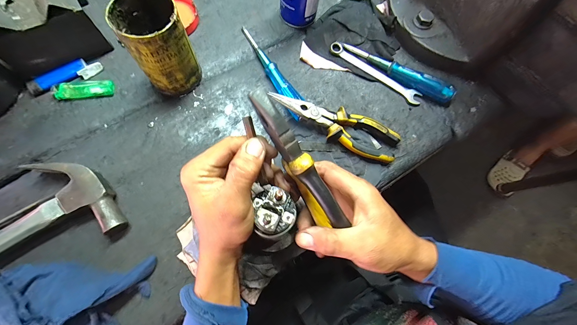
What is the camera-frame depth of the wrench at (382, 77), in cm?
39.7
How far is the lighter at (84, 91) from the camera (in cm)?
35.4
